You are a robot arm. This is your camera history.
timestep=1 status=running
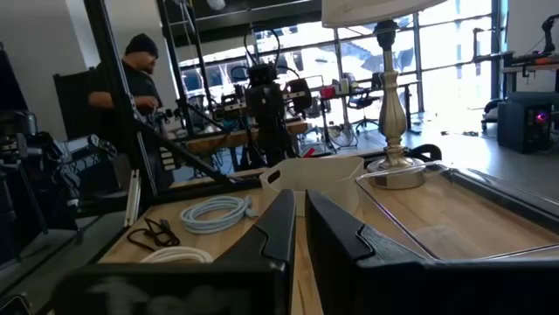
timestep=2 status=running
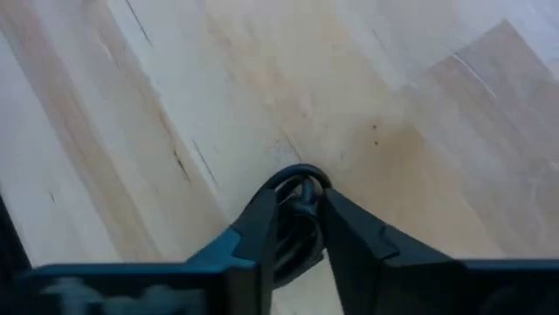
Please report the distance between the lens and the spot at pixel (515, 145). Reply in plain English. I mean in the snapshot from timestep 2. The depth of the spot at pixel (515, 145) is 0.09 m.
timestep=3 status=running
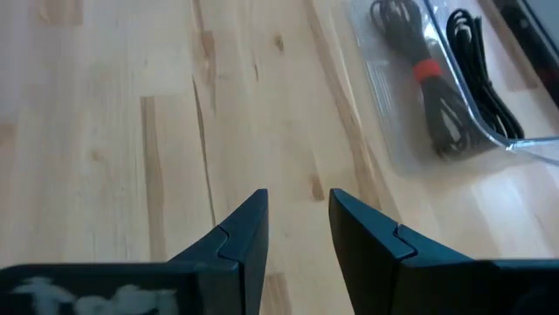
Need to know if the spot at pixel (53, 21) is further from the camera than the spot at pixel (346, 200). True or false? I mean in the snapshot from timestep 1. True.
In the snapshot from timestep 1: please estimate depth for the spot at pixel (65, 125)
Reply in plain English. From where the picture was taken, the spot at pixel (65, 125) is about 3.54 m away.
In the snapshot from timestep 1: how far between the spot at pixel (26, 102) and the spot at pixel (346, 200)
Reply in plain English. The real-world distance between the spot at pixel (26, 102) and the spot at pixel (346, 200) is approximately 4.50 m.
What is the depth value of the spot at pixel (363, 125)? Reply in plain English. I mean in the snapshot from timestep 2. The spot at pixel (363, 125) sits 0.11 m from the camera.
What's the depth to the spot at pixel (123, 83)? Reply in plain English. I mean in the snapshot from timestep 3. The distance between the camera and the spot at pixel (123, 83) comes out to 0.23 m.
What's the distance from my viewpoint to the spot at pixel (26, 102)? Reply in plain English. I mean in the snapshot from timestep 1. The distance from the camera to the spot at pixel (26, 102) is 3.52 m.
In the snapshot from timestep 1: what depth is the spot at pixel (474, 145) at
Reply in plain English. The distance between the lens and the spot at pixel (474, 145) is 3.51 m.
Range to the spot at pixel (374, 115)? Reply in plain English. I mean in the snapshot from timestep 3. From the look of it, the spot at pixel (374, 115) is 0.26 m from the camera.
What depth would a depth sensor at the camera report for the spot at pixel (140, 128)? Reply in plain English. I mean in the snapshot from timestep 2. Measured from the camera, the spot at pixel (140, 128) is 0.15 m away.
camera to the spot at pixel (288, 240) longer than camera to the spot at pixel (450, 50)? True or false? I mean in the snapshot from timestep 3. False.
